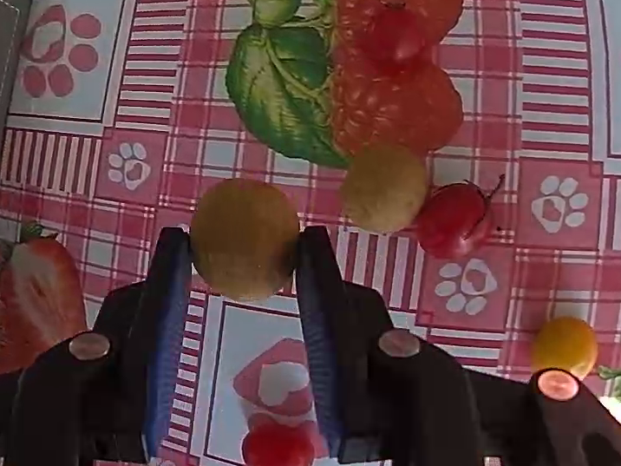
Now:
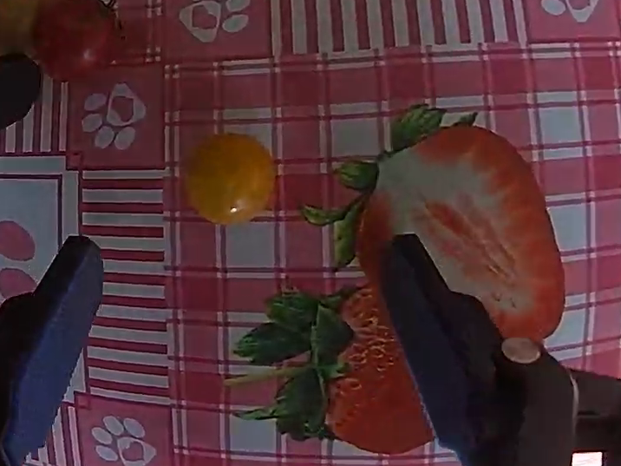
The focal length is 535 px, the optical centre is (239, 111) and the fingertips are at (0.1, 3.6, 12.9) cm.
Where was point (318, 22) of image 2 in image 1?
out of view
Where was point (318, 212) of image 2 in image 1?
[607, 369]
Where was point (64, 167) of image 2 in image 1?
[413, 323]
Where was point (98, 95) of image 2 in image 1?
[454, 265]
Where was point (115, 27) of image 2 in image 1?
[486, 214]
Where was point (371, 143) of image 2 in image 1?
out of view
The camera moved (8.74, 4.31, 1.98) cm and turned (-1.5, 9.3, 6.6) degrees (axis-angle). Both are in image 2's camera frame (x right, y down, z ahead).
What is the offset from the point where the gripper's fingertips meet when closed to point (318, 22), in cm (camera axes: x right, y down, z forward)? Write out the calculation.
Match in image 1: out of view, so can't triangulate
Estimated depth ≈ 13.8 cm
Right of the camera = (x - centre x) × depth / focal length = (318 - 239) × 13.8 / 535 = 2.0 cm
Down from the camera = (y - centre y) × depth / focal length = (22 - 111) × 13.8 / 535 = -2.3 cm
From the fingertips = (right, down, depth) - fingertips = (2.0, -2.3, 13.8) - (0.1, 3.6, 12.9) = (1.9, -5.9, 0.9) cm
If I closed now, would that point be between the fingertips? no
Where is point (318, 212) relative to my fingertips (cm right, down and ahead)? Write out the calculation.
Match in image 1: (607, 369)
Lens distortion: too large to triangulate
Estimated depth ≈ 13.0 cm
Right of the camera = (x - centre x) × depth / focal length = (318 - 239) × 13.0 / 535 = 1.9 cm
Down from the camera = (y - centre y) × depth / focal length = (212 - 111) × 13.0 / 535 = 2.5 cm
From the fingertips = (right, down, depth) - fingertips = (1.9, 2.5, 13.0) - (0.1, 3.6, 12.9) = (1.8, -1.1, 0.1) cm
If I closed now, would that point be between the fingertips? maybe
